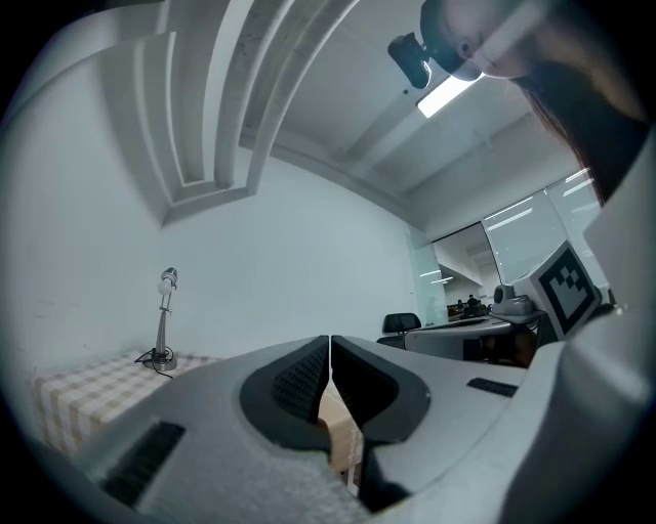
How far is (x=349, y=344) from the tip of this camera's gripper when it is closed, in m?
0.02

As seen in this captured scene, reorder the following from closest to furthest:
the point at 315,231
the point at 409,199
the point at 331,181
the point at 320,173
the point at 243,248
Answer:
the point at 243,248 < the point at 315,231 < the point at 331,181 < the point at 320,173 < the point at 409,199

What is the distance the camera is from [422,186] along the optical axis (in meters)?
2.86

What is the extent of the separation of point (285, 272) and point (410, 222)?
2.75 meters

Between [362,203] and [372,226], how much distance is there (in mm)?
333

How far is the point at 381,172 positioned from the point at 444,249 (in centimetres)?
246.2

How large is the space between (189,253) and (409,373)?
1100 millimetres

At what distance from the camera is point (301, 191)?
1347 mm

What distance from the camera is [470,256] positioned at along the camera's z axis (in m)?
4.09

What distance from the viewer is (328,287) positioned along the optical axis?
1172mm

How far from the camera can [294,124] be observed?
167.0cm

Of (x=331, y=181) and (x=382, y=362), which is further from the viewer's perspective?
(x=331, y=181)

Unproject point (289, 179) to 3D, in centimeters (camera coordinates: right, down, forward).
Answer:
(-36.0, -75.8, 131.8)

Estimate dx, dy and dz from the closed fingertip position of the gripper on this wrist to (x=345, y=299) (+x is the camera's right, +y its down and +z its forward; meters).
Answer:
(0.135, 0.260, 1.110)

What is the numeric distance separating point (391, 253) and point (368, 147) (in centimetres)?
173.3

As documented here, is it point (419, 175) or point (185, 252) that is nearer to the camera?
point (185, 252)

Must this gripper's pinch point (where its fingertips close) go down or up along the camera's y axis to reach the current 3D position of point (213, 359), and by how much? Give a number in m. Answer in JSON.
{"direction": "down", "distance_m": 0.453}

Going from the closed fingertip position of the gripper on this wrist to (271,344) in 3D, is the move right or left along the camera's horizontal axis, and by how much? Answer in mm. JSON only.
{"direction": "left", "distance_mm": 350}

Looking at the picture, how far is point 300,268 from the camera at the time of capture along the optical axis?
1.10 m

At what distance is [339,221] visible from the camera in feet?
4.85

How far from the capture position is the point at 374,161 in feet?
7.62

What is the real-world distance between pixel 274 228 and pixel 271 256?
0.727ft

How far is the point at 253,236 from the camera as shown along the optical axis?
0.98 m

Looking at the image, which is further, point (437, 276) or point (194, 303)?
point (437, 276)

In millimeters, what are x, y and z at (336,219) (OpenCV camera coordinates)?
(82, -402, 1467)

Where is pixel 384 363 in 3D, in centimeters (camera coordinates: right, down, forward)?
(2.7, 4.8, 6.2)

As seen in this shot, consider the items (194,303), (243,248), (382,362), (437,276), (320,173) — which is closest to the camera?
(382,362)
